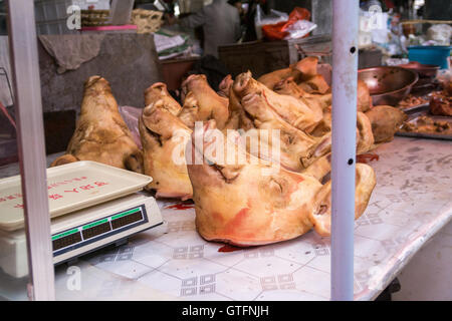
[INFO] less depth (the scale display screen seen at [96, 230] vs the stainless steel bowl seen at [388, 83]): The scale display screen
